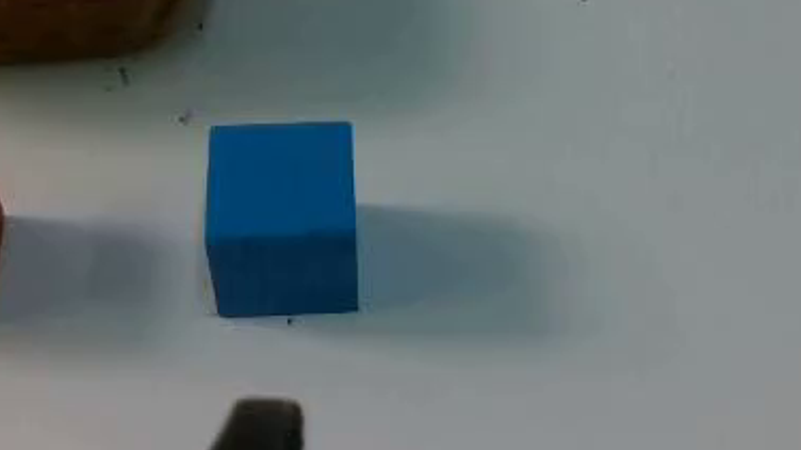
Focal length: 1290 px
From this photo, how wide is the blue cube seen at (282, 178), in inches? That'd be about 1.9in.
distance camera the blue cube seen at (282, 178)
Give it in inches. Estimated at 17.4in.
